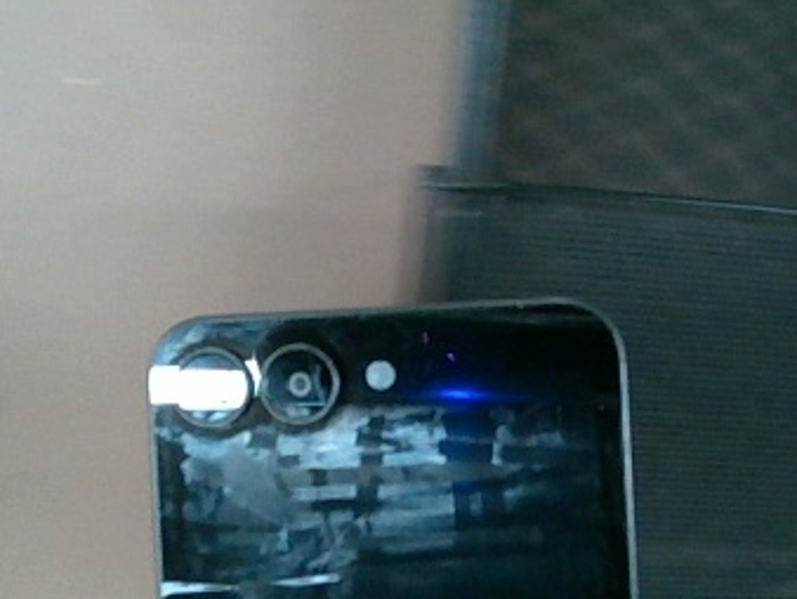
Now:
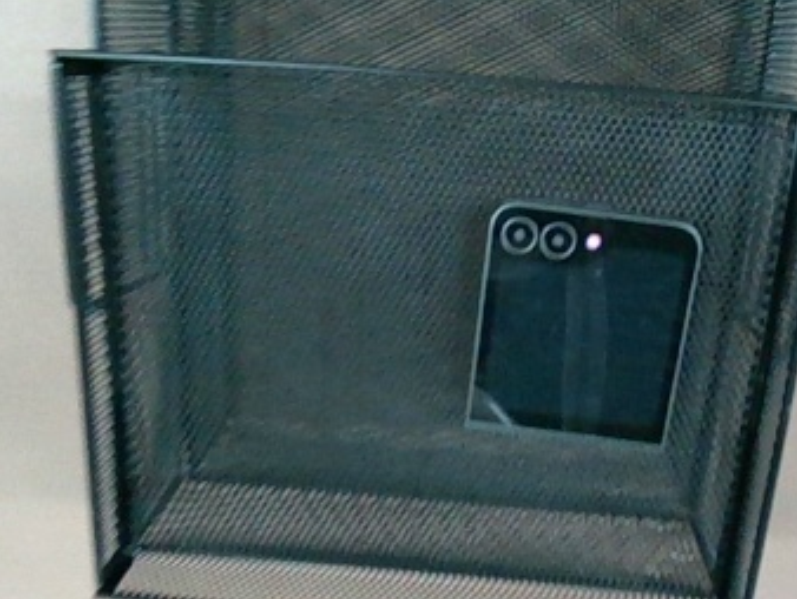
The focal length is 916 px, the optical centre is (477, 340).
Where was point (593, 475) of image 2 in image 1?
[790, 581]
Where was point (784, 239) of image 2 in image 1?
out of view
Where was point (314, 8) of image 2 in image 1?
[542, 134]
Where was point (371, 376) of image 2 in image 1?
hidden
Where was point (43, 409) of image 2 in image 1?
hidden
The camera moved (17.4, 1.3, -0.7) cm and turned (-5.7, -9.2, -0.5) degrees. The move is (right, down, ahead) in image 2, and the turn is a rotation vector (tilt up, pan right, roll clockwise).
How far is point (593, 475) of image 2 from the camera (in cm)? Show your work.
In image 1: (790, 581)
Lens distortion: small
Corrected for the turn = (790, 581) rotated by (5.7, 9.2, 0.5) degrees = (954, 503)
Parallax in x = 954 - 593 = 361 px
Pixels from centre = 954 - 477 = 477 px
Depth = (focal length * move right - pixels from centre * move ahead) / parallax = (916 * 17.4 - 477 * (-0.7)) / 361 = (15938.4 - (-333.9)) / 361 = 16272.3 / 361 = 45.1 cm
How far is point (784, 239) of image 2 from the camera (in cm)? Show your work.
In image 1: out of view, so can't triangulate
Estimated depth: about 31.9 cm
